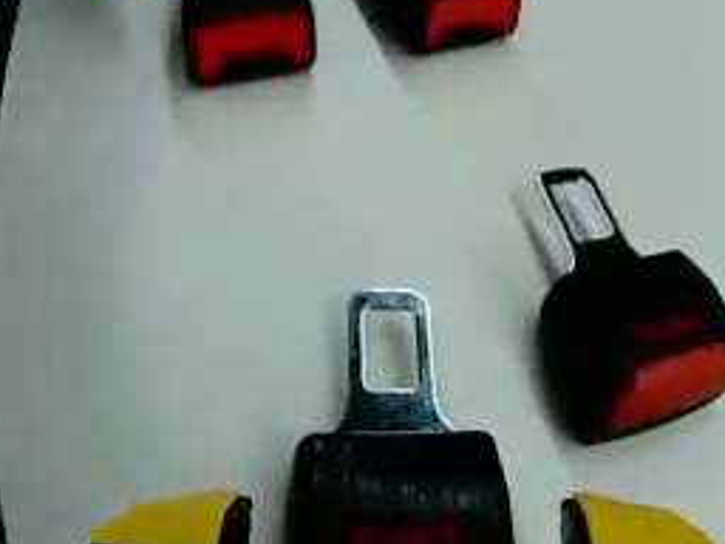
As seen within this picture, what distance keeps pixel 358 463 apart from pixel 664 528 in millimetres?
68

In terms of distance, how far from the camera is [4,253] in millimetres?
180

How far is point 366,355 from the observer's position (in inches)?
6.76

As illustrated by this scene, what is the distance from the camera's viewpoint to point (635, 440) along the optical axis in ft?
0.528

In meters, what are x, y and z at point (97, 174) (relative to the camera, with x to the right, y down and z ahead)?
(-0.095, -0.033, 0.200)

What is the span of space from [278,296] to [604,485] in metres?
0.110

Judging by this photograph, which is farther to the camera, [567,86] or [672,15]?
[672,15]

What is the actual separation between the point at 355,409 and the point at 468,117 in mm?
124

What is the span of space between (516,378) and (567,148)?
3.86 inches

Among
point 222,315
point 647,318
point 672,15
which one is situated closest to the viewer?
point 647,318

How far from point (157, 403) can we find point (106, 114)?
120 millimetres

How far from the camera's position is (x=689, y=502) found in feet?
0.494

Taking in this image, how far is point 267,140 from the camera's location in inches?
8.35

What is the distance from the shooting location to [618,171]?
0.706 feet

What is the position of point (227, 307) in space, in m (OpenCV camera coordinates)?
(-0.040, 0.011, 0.177)

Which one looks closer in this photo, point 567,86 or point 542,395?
point 542,395

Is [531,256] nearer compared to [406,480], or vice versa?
[406,480]

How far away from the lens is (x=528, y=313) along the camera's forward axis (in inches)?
7.15

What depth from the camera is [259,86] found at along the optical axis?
22.7 centimetres

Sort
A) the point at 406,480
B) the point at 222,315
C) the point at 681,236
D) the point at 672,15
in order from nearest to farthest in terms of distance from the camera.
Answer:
the point at 406,480 → the point at 222,315 → the point at 681,236 → the point at 672,15

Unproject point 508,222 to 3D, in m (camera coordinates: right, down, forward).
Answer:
(0.049, -0.016, 0.199)

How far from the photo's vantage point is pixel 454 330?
0.583 ft

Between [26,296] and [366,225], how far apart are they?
0.114m
